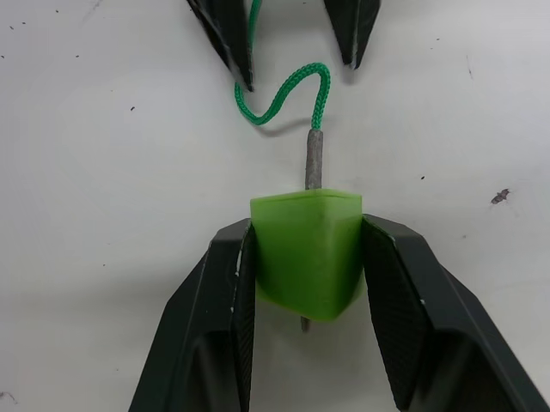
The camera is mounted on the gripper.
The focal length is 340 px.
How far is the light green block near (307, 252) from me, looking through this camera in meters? 0.082 m
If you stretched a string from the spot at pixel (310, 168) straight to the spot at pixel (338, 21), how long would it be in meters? 0.045 m
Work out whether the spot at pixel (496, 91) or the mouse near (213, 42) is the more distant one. not visible
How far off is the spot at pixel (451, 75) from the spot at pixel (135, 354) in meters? 0.130 m
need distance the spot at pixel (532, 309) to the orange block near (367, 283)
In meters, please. not found
